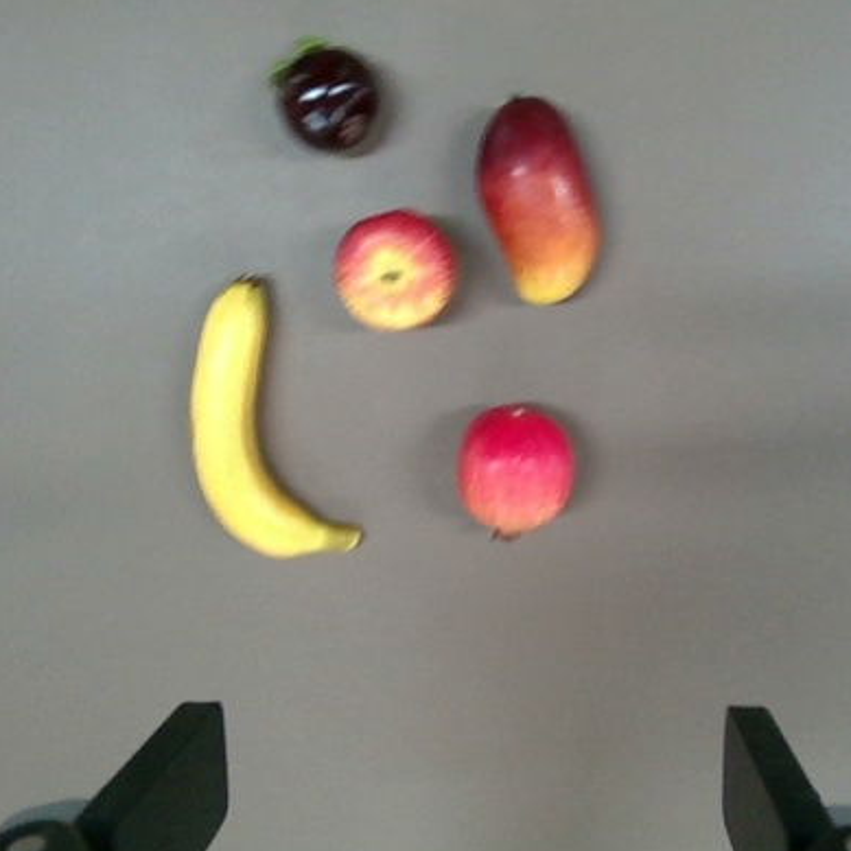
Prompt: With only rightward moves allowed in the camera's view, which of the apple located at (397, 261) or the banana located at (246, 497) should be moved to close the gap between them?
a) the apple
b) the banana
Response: b

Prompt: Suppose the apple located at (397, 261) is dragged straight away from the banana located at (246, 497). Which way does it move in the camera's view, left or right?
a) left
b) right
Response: b

